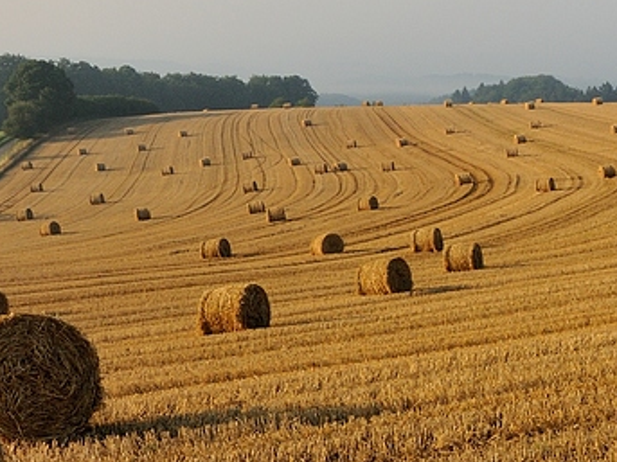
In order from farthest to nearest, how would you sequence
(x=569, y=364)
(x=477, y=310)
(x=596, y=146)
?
(x=596, y=146), (x=477, y=310), (x=569, y=364)

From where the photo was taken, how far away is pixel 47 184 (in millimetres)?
55014

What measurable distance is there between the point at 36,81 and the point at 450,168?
41.1m

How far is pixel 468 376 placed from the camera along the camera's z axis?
10.5 metres

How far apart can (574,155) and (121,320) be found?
98.6ft

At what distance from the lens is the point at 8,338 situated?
32.6 ft

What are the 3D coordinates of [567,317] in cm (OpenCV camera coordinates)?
(375, 124, 1518)

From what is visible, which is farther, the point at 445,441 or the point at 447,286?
the point at 447,286

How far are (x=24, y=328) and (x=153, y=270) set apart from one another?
60.4 ft

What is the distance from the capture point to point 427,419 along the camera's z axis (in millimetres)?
8590

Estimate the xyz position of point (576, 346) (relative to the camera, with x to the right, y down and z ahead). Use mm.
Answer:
(3115, 1332, 12160)

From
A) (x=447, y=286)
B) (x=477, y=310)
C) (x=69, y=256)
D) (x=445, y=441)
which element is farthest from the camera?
(x=69, y=256)

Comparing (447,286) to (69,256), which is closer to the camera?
(447,286)

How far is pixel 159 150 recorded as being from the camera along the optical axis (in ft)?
207

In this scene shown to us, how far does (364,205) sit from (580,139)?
15364 mm

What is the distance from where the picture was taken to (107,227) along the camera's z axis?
41528mm

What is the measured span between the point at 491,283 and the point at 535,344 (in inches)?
327

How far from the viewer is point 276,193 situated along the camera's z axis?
150 ft

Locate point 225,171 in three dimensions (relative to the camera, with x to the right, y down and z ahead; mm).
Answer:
(-3804, -2784, 52958)

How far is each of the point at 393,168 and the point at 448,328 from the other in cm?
3364

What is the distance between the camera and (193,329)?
17.9 m

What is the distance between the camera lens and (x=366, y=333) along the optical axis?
1529 cm

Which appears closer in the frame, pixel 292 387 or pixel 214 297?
pixel 292 387
